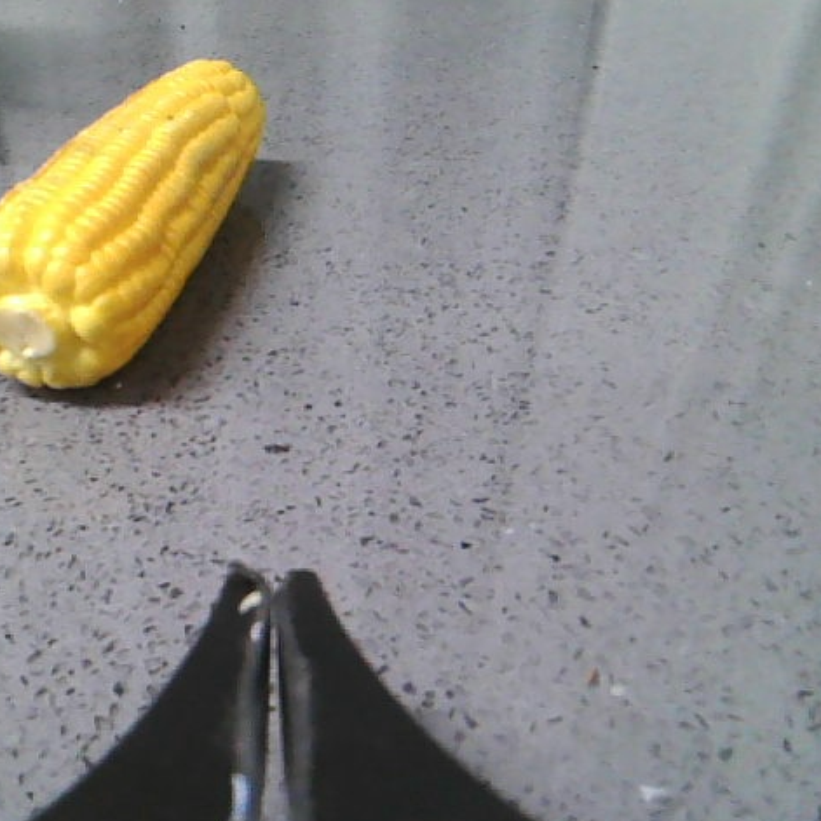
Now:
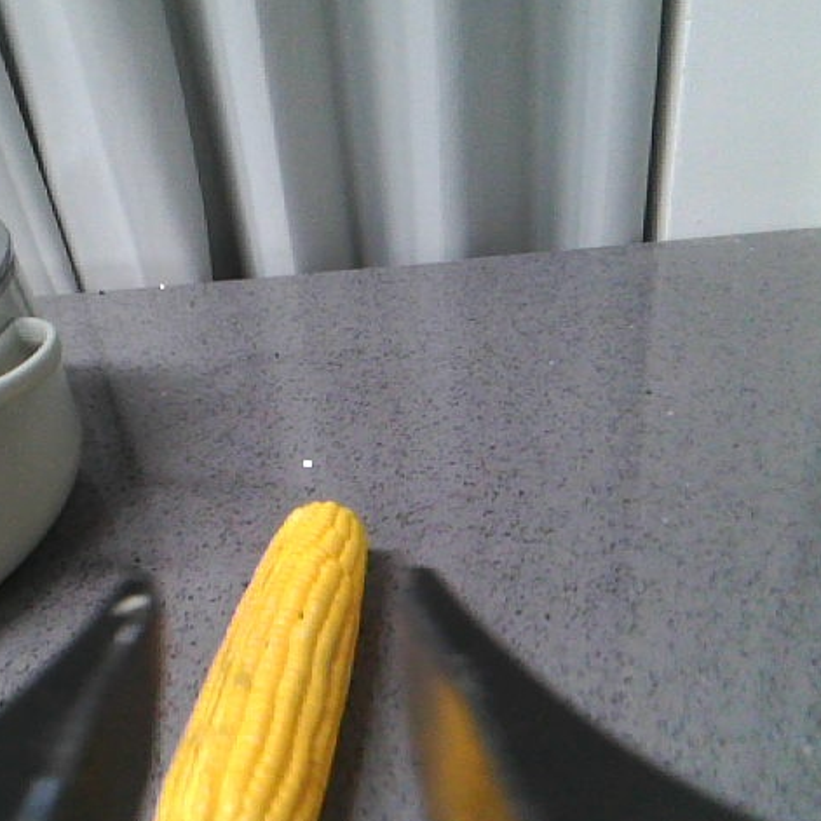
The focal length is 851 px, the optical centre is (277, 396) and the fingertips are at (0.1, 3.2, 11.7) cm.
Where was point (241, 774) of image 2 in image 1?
[68, 209]
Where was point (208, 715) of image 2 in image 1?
[37, 174]
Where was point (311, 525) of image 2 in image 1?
[198, 68]
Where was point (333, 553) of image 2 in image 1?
[220, 90]
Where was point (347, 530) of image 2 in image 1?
[241, 85]
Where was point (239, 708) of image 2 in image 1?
[77, 166]
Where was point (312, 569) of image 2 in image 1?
[192, 91]
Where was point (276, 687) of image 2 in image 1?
[128, 158]
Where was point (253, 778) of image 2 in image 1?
[84, 215]
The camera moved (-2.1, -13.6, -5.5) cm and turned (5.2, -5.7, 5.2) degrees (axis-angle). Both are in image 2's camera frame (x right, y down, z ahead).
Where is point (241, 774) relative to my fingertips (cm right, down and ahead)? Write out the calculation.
Match in image 1: (68, 209)
Lens distortion: small
With the camera's turn undone = (68, 209) rotated by (-5.2, 5.7, -5.2) degrees = (146, 307)
Parallax in y = 307 − 774 = -467 px
Pixels from centre = 307 − 396 = -89 px
Depth = (focal length × move down − pixels from centre × move ahead) ÷ parallax = (851 × (-13.6) − (-89) × (-5.5)) ÷ (-467) = (-11573.6 − 489.5) ÷ (-467) = -12063.1 ÷ (-467) = 25.8 cm
Right of the camera = (x − centre x) × depth ÷ focal length = (241 − 277) × 25.8 ÷ 851 = -1.1 cm
Down from the camera = (y − centre y) × depth ÷ focal length = (774 − 396) × 25.8 ÷ 851 = 11.5 cm
From the fingertips = (right, down, depth) − fingertips = (-1.1, 11.5, 25.8) − (0.1, 3.2, 11.7) = (-1.2, 8.3, 14.1) cm
Between the fingers? no
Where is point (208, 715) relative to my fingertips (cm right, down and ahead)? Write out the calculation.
Match in image 1: (37, 174)
Lens distortion: small
With the camera's turn undone = (37, 174) rotated by (-5.2, 5.7, -5.2) degrees = (115, 277)
Parallax in y = 277 − 715 = -438 px
Pixels from centre = 277 − 396 = -119 px
Depth = (focal length × move down − pixels from centre × move ahead) ÷ parallax = (851 × (-13.6) − (-119) × (-5.5)) ÷ (-438) = (-11573.6 − 654.5) ÷ (-438) = -12228.1 ÷ (-438) = 27.9 cm
Right of the camera = (x − centre x) × depth ÷ focal length = (208 − 277) × 27.9 ÷ 851 = -2.3 cm
Down from the camera = (y − centre y) × depth ÷ focal length = (715 − 396) × 27.9 ÷ 851 = 10.5 cm
From the fingertips = (right, down, depth) − fingertips = (-2.3, 10.5, 27.9) − (0.1, 3.2, 11.7) = (-2.4, 7.3, 16.2) cm
Between the fingers? no
